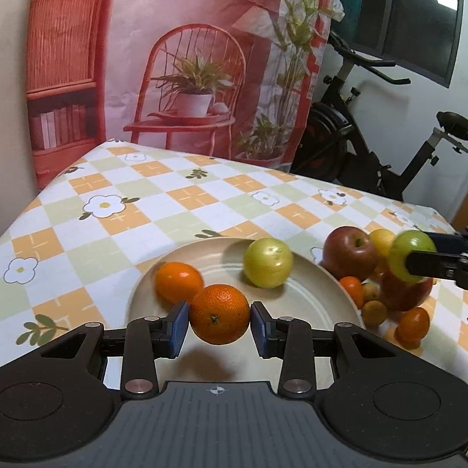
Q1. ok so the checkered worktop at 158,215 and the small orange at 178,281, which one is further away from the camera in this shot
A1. the checkered worktop

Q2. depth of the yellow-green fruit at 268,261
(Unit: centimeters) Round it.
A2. 23cm

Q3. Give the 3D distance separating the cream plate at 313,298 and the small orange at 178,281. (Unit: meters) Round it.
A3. 0.13m

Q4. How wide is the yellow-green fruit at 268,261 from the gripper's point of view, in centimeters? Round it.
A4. 5cm

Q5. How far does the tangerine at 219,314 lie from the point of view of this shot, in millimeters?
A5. 142mm

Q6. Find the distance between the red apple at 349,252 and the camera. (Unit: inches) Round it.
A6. 10in

